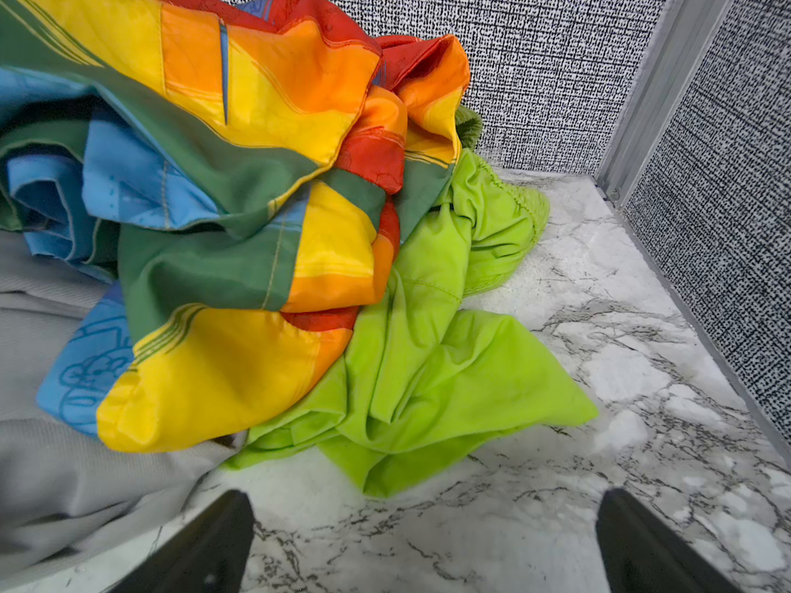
end effector aim correction toward the rainbow-striped cloth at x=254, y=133: 3.3 inches to the left; 3.0 inches up
